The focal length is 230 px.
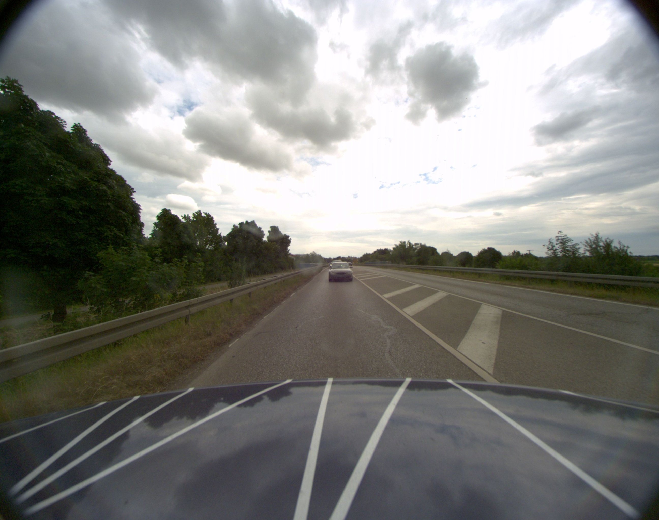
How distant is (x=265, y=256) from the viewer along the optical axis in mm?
33636

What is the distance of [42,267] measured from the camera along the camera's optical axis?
22.1 feet

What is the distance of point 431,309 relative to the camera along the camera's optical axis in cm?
733

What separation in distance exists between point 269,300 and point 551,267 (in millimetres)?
14639

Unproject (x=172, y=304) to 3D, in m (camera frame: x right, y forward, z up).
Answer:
(-5.23, 7.66, -1.39)

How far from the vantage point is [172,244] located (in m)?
20.4

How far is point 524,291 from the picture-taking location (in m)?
10.3

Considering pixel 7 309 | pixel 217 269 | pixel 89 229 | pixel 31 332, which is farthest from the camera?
pixel 217 269

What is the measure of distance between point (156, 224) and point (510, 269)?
27911 millimetres

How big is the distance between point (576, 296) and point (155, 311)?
13788 mm

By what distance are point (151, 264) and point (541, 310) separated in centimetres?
1177

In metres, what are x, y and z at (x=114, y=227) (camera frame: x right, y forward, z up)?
(-7.65, 8.19, 1.24)

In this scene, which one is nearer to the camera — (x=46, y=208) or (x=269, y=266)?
(x=46, y=208)

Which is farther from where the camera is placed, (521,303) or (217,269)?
(217,269)

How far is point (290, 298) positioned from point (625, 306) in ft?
36.6

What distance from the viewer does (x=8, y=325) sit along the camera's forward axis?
10852mm

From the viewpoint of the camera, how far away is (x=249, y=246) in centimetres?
2881

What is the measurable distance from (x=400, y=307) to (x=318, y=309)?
108 inches

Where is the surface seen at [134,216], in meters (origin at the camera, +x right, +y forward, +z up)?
(-7.52, 8.86, 1.77)

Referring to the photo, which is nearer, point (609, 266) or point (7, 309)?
point (609, 266)

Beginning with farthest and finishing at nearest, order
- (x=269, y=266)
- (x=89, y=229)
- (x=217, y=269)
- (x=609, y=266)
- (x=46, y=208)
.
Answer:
(x=269, y=266), (x=217, y=269), (x=609, y=266), (x=89, y=229), (x=46, y=208)

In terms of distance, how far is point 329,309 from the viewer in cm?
790

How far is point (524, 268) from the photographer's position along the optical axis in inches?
551
